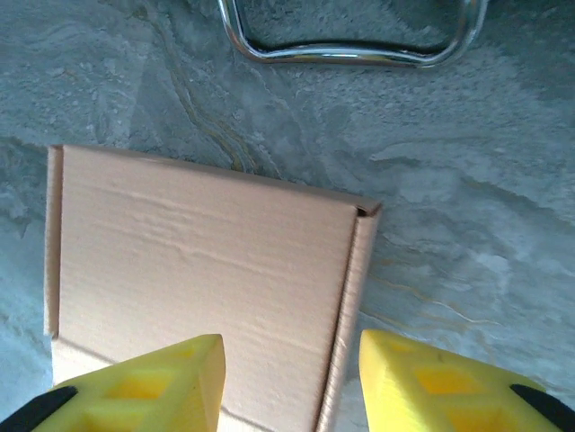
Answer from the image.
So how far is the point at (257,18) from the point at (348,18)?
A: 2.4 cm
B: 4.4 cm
B
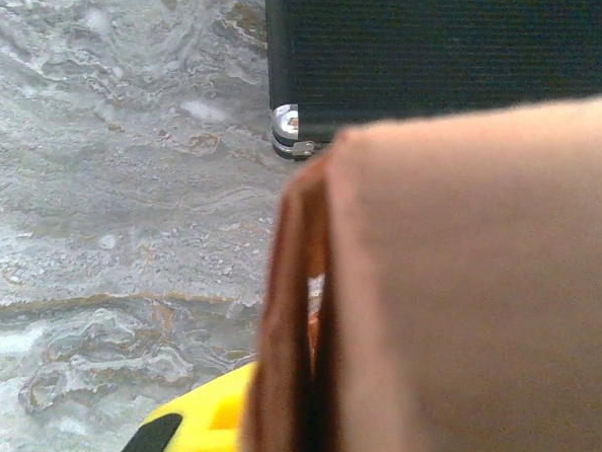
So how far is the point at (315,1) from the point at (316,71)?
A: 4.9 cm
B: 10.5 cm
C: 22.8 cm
A
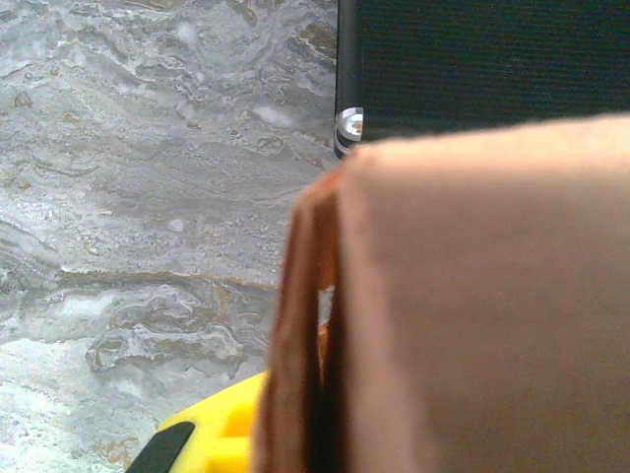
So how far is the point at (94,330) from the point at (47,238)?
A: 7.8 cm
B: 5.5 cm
A
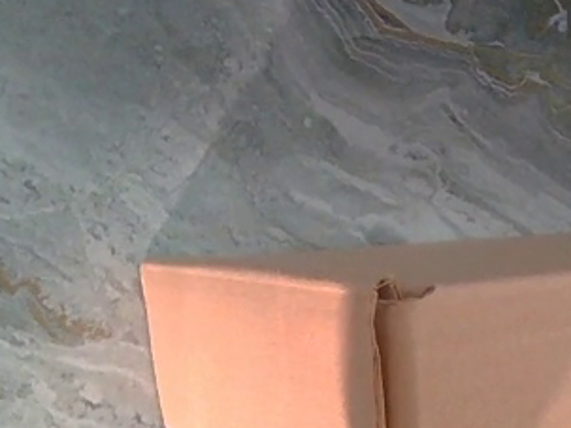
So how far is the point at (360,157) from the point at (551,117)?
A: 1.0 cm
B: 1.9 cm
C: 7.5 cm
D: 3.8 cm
C
